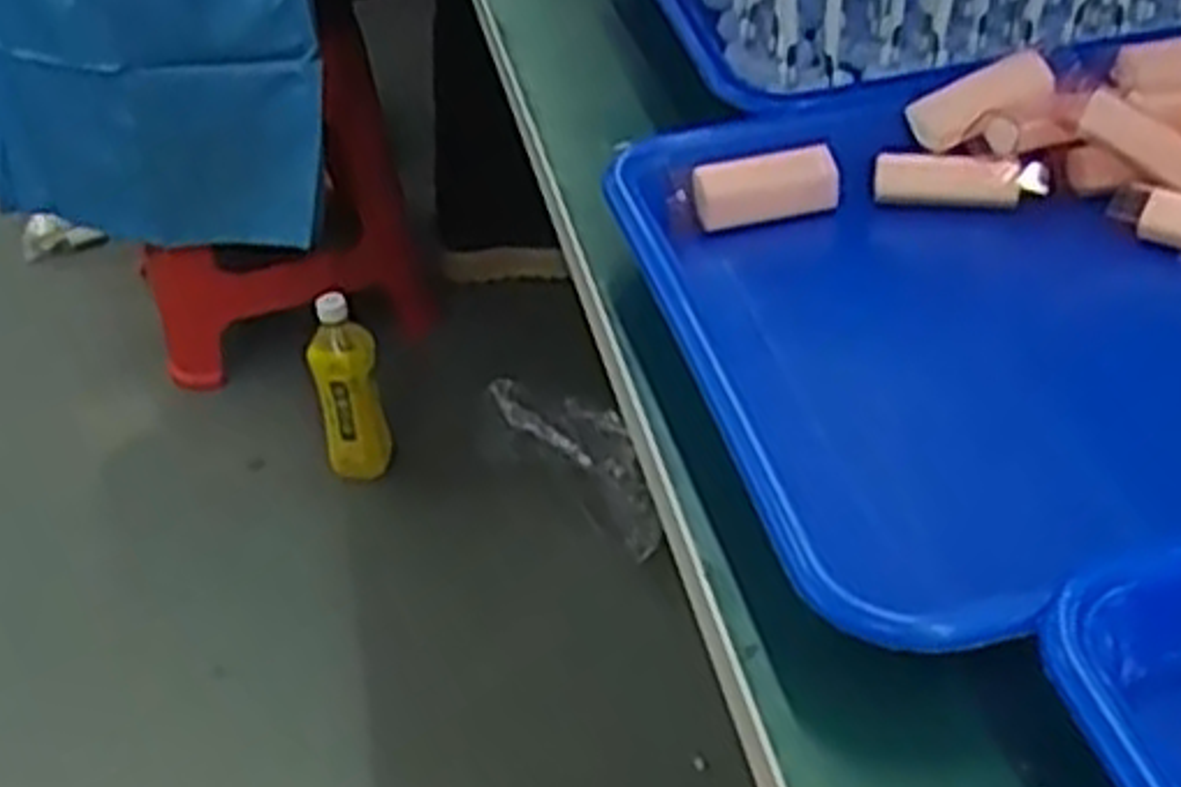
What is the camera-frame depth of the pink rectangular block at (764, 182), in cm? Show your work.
Edges: (691, 203), (839, 174)
Physical size across the line of sight ≈ 5.3 cm
Apparent size = sqrt((839 - 691)^2 + (203 - 174)^2) = 151 px
Focal length ≈ 1390 px
Distance = focal length * physical size / apparent size = 1390 * 5.3 / 151 = 48.8 cm
